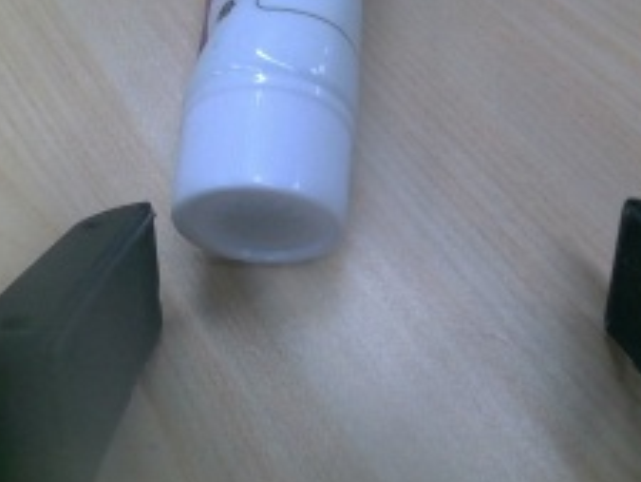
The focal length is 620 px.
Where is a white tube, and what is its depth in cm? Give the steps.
Location: (269, 109)
Edge pixels: (202, 52), (358, 65)
Span in pixels = sqrt((358 - 202)^2 + (65 - 52)^2) = 157 px
Real span: about 2.5 cm
Distance = focal length * real span / span in pixels = 620 * 2.5 / 157 = 9.9 cm
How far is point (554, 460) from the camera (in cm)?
9.4
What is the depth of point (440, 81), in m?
0.130
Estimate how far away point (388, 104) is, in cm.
12.7
